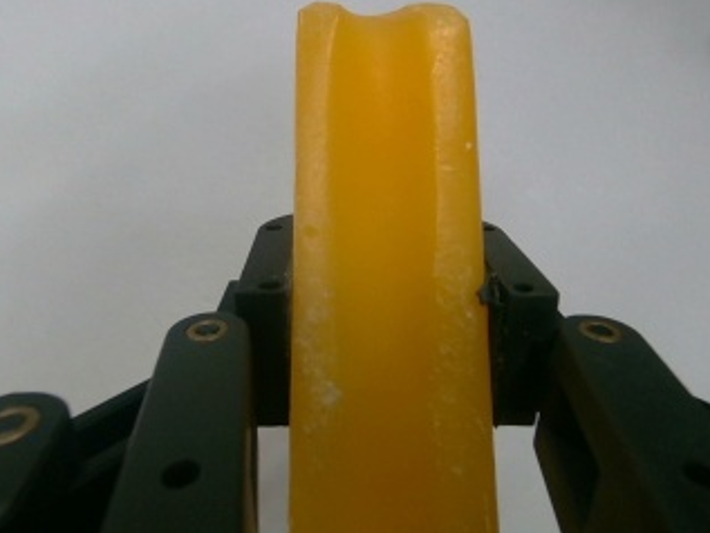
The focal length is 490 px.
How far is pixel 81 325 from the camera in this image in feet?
0.57

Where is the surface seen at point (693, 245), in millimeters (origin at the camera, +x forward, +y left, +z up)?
(231, -159, 10)

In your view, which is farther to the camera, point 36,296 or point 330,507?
point 36,296

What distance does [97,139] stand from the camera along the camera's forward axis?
19.4cm

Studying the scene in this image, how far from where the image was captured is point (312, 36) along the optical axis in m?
0.09

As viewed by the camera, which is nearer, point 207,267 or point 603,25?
point 207,267

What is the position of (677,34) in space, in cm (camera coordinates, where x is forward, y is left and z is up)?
(26.8, -17.7, 12.7)

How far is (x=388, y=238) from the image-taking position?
8.4 centimetres

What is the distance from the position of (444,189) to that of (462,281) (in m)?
0.02

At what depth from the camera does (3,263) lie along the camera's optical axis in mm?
175

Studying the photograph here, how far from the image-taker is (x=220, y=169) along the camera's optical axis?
0.20m

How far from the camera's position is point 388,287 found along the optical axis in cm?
8.2

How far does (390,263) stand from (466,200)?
0.02 meters

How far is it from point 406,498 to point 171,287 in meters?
0.14

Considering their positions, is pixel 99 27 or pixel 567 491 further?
pixel 99 27

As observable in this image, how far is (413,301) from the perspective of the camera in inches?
3.20

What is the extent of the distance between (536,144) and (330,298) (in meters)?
0.19

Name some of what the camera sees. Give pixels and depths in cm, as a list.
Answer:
- sponge (386,276): 8.2 cm
